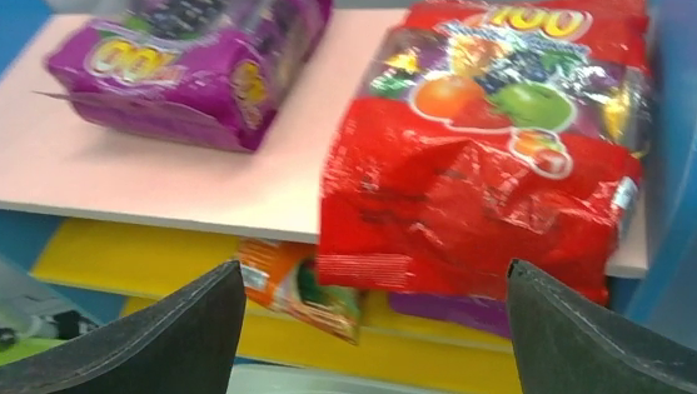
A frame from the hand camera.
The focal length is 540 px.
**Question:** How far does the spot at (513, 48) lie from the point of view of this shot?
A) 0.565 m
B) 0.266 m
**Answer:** B) 0.266 m

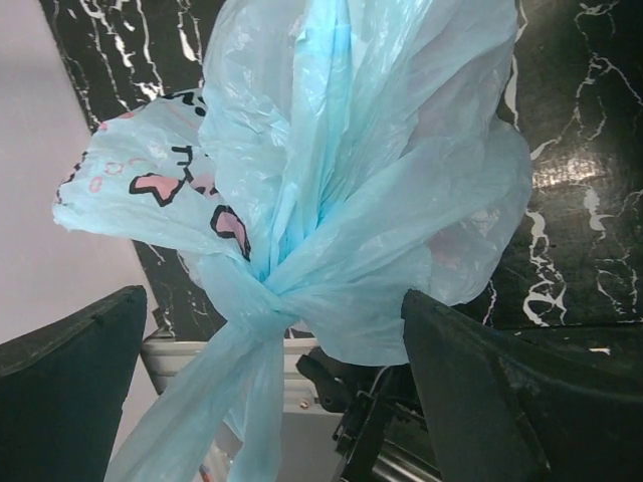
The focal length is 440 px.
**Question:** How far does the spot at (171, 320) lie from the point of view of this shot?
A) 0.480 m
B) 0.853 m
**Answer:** A) 0.480 m

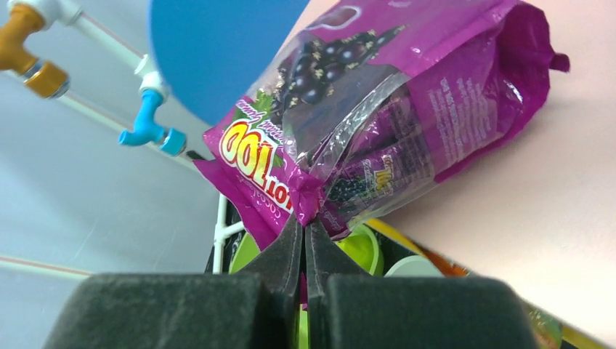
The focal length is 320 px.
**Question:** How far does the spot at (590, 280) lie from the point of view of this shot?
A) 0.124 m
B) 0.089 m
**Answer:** A) 0.124 m

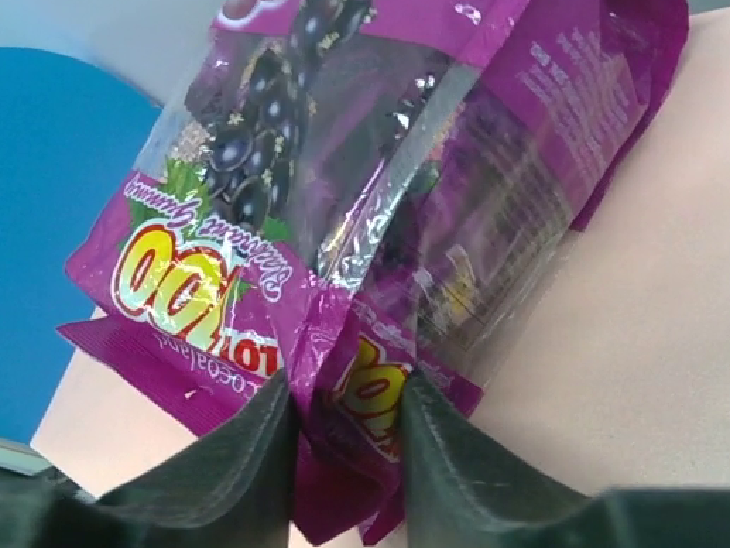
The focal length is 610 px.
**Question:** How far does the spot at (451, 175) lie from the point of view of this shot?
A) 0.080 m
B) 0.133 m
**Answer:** B) 0.133 m

